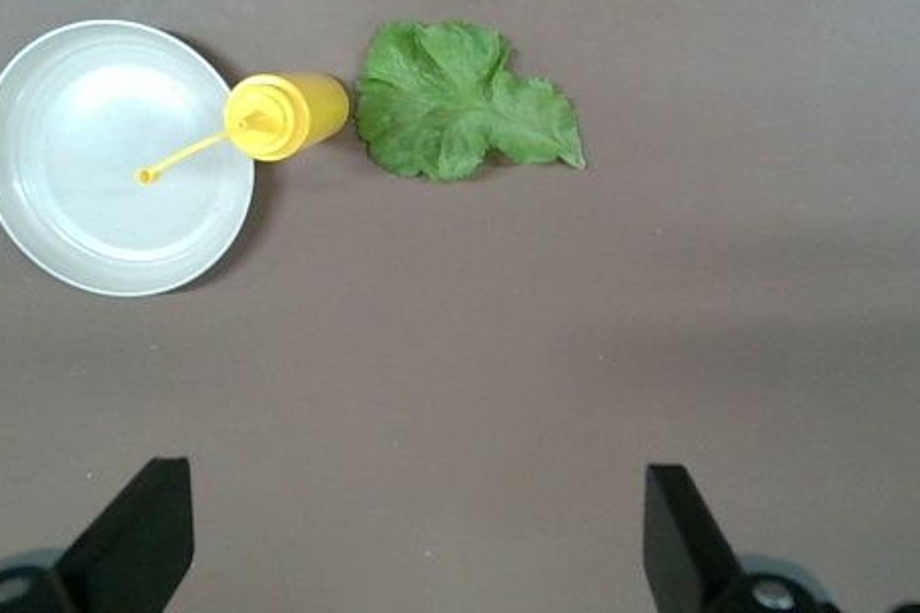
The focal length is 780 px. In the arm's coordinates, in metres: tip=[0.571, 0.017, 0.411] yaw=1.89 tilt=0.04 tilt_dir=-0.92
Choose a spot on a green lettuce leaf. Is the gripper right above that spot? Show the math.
Green lettuce leaf: at (441, 101)
Going straight down, the gripper lands at: (476, 208)
Gap right in the picture ≈ -0.023 m
Gap up in the picture ≈ 0.079 m
Picture right, in the arm's axes = (cos(yaw), sin(yaw)) = (cos(1.89), sin(1.89)) = (-0.314, 0.949)
Picture up, in the arm's axes = (-sin(yaw), cos(yaw)) = (-0.949, -0.314)
Move = gap right * picture right + gap up * picture up = -0.023 * (-0.314, 0.949) + 0.079 * (-0.949, -0.314) = (-0.068, -0.047) m
New position = tip + move = (0.571, 0.017) + (-0.068, -0.047) = (0.503, -0.030) m
Distance to move = sqrt((-0.068)^2 + (-0.047)^2) = 0.083 m
Lined up (within 0.02 m)? 0.083 >= 0.02, so no
